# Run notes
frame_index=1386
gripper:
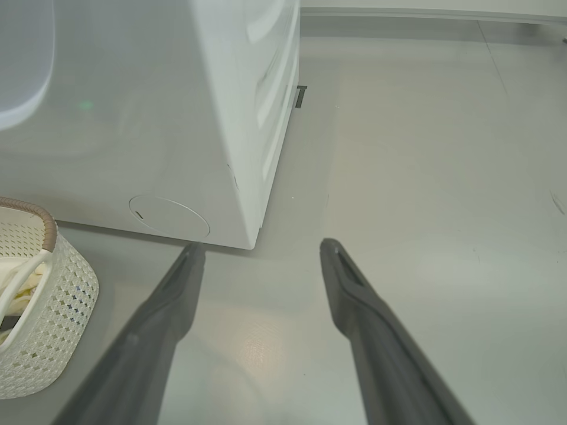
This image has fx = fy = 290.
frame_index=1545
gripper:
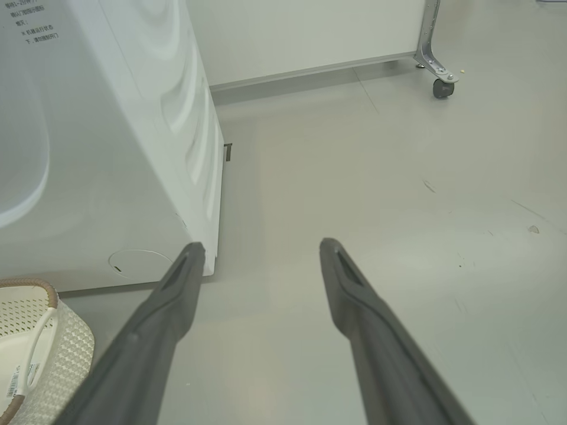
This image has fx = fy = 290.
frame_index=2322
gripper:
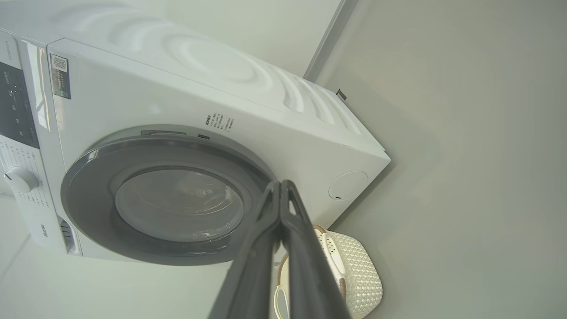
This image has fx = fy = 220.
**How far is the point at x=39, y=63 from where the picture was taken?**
0.195 meters.

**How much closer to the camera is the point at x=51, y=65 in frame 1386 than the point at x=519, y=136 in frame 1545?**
0.534 meters.

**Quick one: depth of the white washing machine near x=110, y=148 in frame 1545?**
0.294 meters.

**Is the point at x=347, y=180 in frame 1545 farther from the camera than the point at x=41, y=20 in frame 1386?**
Yes.

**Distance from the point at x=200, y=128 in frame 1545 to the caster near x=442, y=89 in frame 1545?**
0.701 meters.

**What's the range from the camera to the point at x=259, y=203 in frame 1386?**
0.384 meters.

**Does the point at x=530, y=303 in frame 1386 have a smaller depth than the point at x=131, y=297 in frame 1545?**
Yes.

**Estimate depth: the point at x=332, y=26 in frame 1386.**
0.780 meters.

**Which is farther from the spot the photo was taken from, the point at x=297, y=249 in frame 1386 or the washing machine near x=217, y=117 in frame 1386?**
The point at x=297, y=249 in frame 1386.

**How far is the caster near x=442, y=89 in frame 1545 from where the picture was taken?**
0.849 meters.

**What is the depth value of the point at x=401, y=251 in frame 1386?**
0.433 meters.

